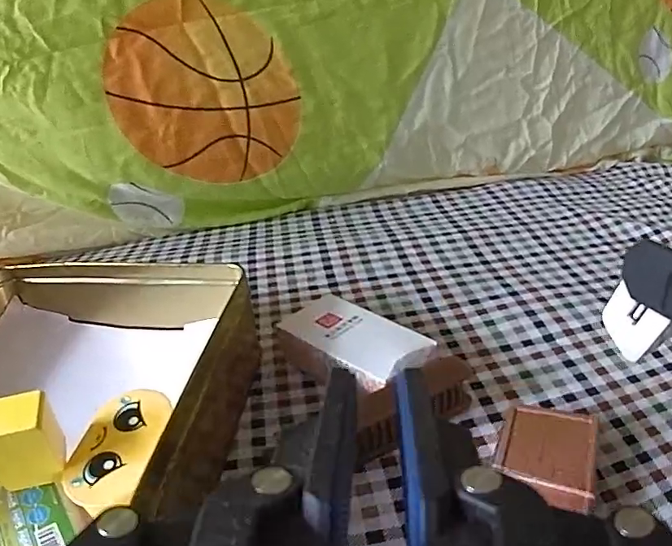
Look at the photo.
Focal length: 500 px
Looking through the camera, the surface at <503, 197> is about 44.2 cm away.
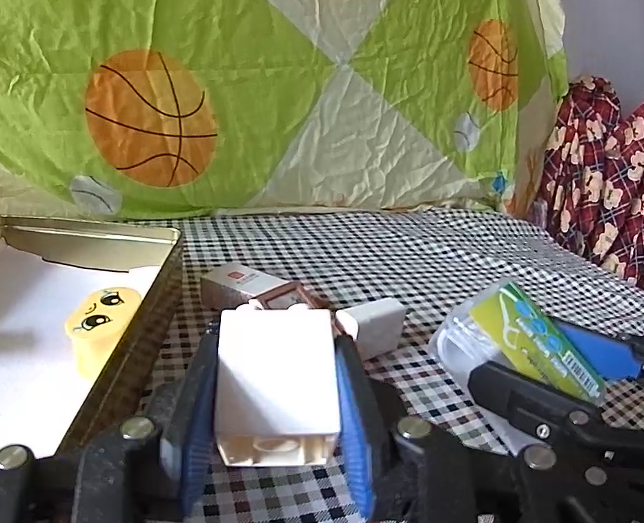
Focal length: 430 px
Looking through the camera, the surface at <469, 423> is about 23.0 cm away.
